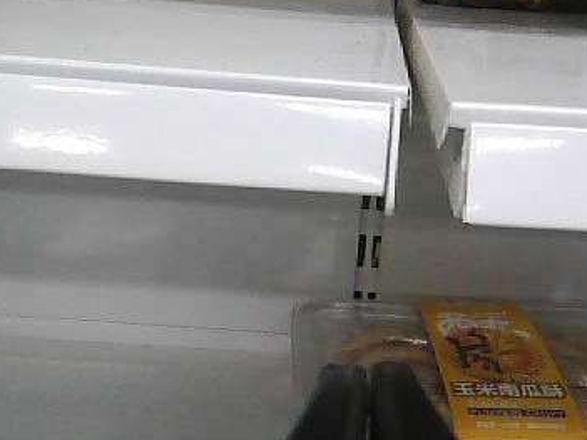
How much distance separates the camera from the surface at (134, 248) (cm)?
66.9 cm

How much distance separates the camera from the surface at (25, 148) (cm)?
26.4 cm

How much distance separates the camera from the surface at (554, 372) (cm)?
48.7 cm

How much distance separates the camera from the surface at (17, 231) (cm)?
67.3 cm

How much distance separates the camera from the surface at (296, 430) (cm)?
9.6 cm

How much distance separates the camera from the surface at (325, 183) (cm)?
25.5 cm

